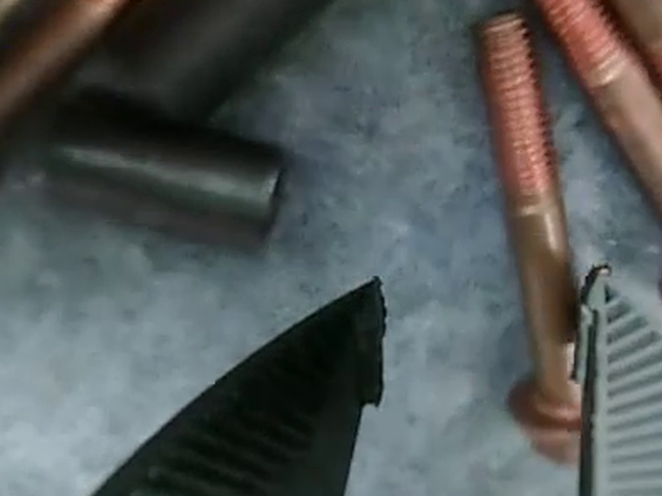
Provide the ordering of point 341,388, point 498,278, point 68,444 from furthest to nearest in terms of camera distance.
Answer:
point 68,444 > point 498,278 > point 341,388

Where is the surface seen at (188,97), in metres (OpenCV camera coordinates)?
(-0.022, -0.023, 0.119)

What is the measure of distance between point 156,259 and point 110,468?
0.151 ft

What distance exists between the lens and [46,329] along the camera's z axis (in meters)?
0.146

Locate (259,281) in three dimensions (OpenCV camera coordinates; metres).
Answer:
(-0.013, 0.006, 0.140)

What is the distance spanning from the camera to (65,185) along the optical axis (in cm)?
12.3

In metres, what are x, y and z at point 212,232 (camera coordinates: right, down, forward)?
(-0.019, -0.002, 0.123)

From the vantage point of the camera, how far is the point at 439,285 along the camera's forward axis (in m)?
0.137

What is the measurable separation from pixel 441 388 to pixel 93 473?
2.76 inches

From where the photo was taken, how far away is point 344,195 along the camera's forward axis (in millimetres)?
132

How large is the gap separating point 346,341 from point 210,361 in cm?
3.8

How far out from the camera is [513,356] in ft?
0.462

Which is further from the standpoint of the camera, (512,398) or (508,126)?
(512,398)

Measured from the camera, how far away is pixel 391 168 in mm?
129

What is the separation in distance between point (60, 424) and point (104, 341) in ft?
0.067

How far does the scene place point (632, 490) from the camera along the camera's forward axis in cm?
8.1

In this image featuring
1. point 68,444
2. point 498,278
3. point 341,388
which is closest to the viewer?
point 341,388

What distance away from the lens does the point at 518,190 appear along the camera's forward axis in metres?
0.121

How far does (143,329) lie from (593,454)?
0.086m

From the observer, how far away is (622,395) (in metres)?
0.095

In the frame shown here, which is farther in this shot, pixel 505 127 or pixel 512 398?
pixel 512 398

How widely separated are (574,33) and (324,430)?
2.70 inches

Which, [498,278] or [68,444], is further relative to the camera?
[68,444]
